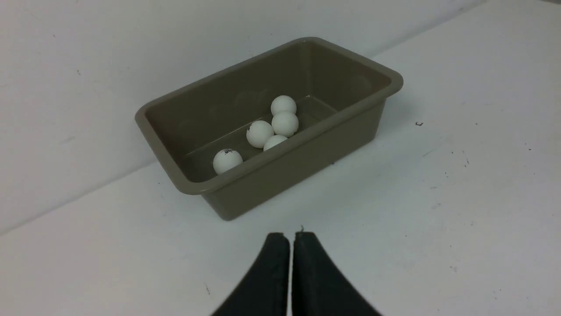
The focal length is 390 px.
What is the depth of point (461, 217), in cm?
42.7
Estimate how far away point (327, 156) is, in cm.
49.6
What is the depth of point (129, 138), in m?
0.571
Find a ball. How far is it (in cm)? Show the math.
Location: (260, 132)
Opposite edges: (250, 143), (267, 122)
Apparent size = sqrt((267 - 250)^2 + (143 - 122)^2) = 27 px
True size: about 3.9 cm
Distance from the camera = focal length * true size / apparent size = 390 * 3.9 / 27 = 56.3 cm
